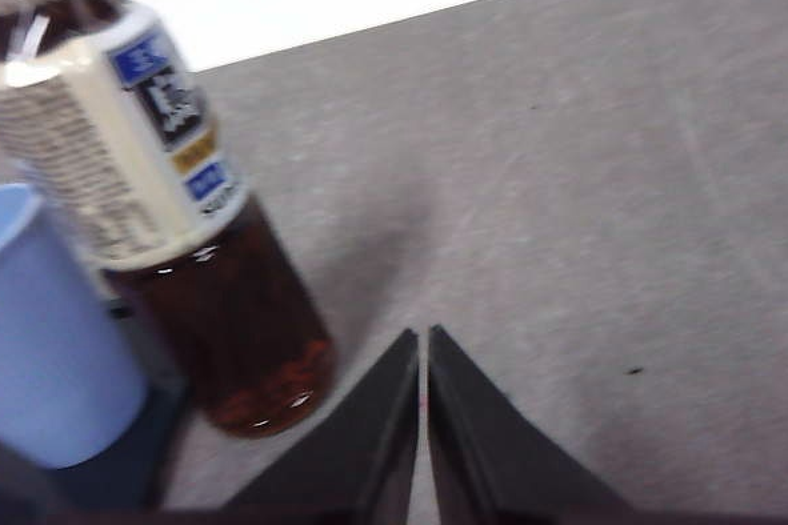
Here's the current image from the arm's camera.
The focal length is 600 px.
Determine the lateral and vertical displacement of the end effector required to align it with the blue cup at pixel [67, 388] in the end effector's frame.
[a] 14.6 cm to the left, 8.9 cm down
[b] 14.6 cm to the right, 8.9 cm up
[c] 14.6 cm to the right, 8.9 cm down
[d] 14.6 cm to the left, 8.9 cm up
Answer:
[a] 14.6 cm to the left, 8.9 cm down
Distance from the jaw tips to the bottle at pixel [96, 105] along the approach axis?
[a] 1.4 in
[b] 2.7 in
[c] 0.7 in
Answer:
[b] 2.7 in
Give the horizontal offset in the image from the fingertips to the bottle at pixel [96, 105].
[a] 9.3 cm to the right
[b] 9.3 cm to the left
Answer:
[b] 9.3 cm to the left
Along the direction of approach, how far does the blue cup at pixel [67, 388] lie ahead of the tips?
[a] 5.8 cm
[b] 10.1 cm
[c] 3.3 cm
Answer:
[b] 10.1 cm
